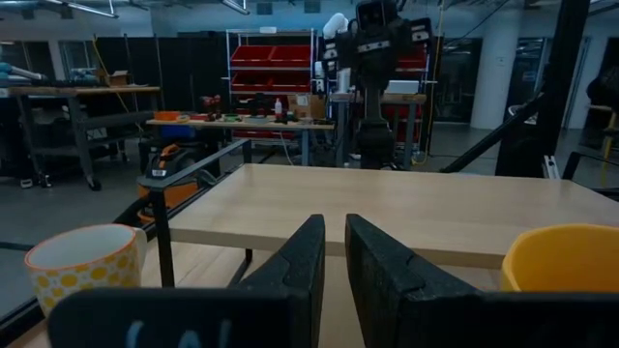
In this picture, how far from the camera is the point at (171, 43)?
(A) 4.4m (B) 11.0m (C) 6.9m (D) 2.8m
A

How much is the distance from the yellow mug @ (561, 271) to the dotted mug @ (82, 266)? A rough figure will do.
0.3m

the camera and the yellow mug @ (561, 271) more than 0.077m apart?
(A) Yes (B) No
A

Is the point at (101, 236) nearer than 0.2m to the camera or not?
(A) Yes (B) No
B

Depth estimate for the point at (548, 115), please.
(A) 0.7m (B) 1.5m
A

